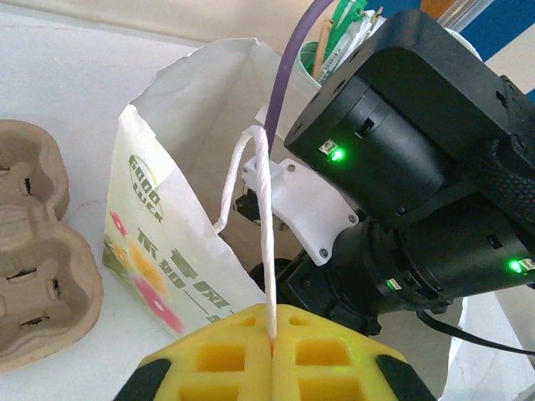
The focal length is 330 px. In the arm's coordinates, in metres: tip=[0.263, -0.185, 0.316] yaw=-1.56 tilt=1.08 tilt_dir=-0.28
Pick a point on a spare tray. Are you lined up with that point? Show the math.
Spare tray: pixel (38, 251)
Where the gripper would land, going straight down: (132, 378)
Error right in the picture ≈ -0.106 m
Error up in the picture ≈ 0.092 m
Picture right, in the arm's axes = (cos(yaw), sin(yaw)) = (cos(-1.56), sin(-1.56)) = (0.011, -1.000)
Picture up, in the arm's axes = (-sin(yaw), cos(yaw)) = (1.000, 0.011)
Move = error right × picture right + error up × picture up = -0.106 × (0.011, -1.000) + 0.092 × (1.000, 0.011) = (0.091, 0.107) m
New position = tip + move = (0.263, -0.185) + (0.091, 0.107) = (0.354, -0.078) m
Length of the move = √(0.091² + 0.107²) = 0.140 m
Lined up (within 0.02 m)? 0.140 ≥ 0.02, so no
